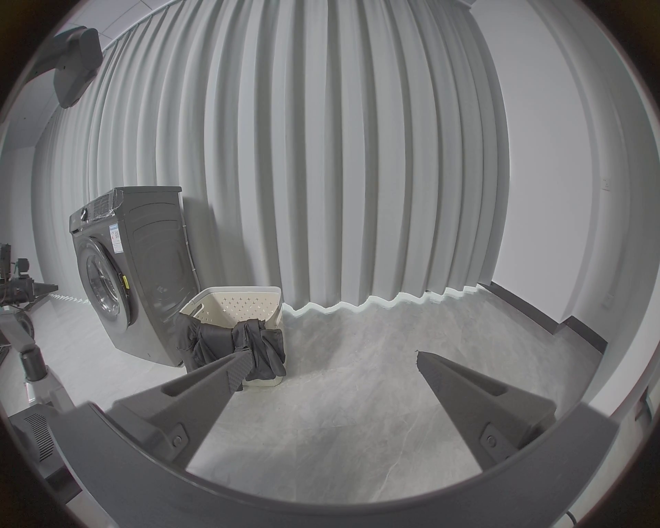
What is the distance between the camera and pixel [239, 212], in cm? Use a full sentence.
From the viewpoint of this photo, pixel [239, 212] is 98.0 centimetres away.

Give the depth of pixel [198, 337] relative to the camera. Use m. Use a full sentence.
Seen from the camera, pixel [198, 337] lies at a depth of 0.473 metres.

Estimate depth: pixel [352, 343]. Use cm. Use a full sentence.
Pixel [352, 343] lies at roughly 87.2 centimetres from the camera.

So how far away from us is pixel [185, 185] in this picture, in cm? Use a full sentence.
The camera sees pixel [185, 185] at a depth of 80.9 centimetres.

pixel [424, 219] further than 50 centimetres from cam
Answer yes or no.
yes

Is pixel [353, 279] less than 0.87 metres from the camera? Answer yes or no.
no

